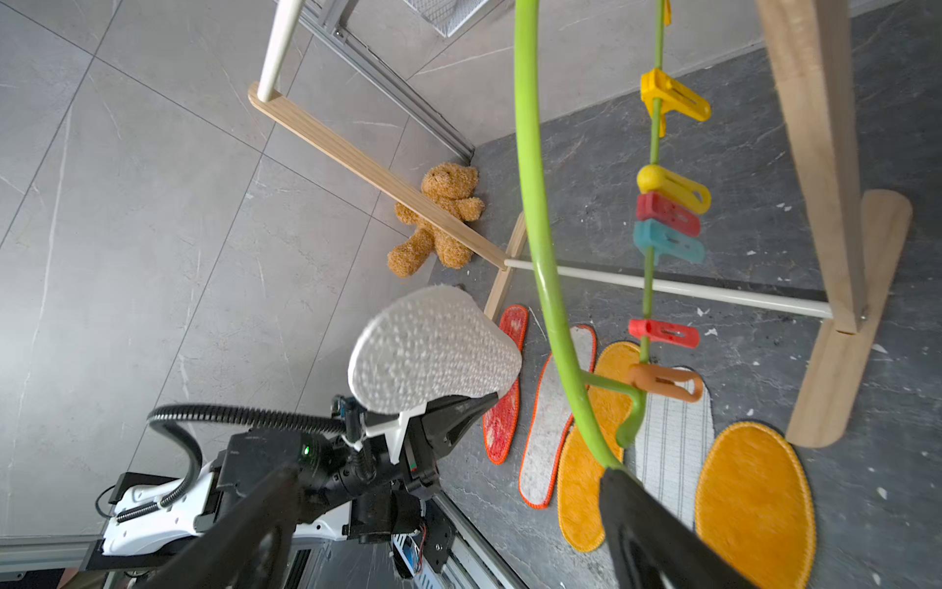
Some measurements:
the yellow clip at 655,178 distance along gripper axis ... 136 mm
lateral correction for the yellow clip at 655,178 ... Right
Aim at the yellow clip at 655,178 image vertical direction ... Up
